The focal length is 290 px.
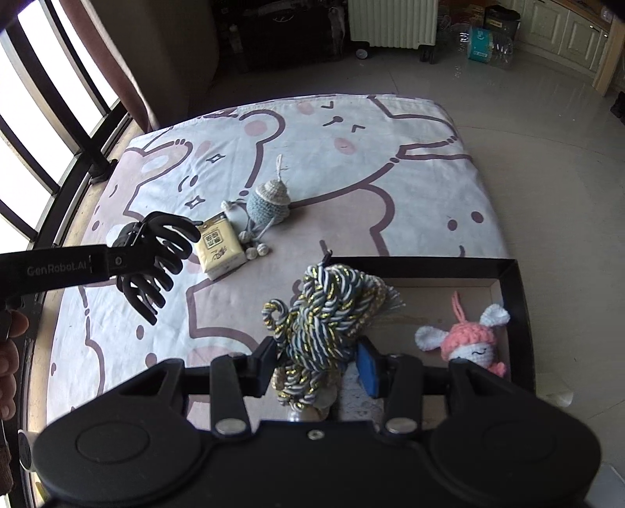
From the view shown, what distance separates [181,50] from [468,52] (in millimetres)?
1159

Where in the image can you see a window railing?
(46, 129)

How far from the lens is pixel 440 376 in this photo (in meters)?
0.085

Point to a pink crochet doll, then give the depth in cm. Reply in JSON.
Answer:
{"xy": [468, 344], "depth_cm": 23.7}

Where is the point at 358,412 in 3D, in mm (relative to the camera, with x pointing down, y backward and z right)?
(123, -231, 35)

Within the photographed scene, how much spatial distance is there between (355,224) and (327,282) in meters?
0.245

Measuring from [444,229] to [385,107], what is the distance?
0.285 m

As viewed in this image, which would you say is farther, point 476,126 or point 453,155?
point 476,126

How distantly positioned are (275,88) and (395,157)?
2.307 feet

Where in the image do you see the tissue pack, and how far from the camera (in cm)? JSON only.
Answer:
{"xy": [218, 246], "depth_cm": 34.2}

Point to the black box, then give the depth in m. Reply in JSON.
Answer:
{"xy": [519, 308], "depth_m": 0.236}

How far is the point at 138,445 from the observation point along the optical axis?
43mm

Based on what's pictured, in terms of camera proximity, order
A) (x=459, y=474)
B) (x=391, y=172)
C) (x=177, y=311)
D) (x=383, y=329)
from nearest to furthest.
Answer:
(x=459, y=474), (x=383, y=329), (x=177, y=311), (x=391, y=172)

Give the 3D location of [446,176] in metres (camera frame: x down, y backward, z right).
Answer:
(-0.143, -0.389, 0.192)

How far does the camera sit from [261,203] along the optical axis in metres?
0.342

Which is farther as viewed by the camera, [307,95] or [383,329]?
[307,95]

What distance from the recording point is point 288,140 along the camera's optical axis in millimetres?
458

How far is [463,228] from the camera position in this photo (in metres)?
0.348

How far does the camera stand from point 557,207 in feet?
1.791

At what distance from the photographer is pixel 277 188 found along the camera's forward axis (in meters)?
0.342

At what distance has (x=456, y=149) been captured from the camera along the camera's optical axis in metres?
0.416
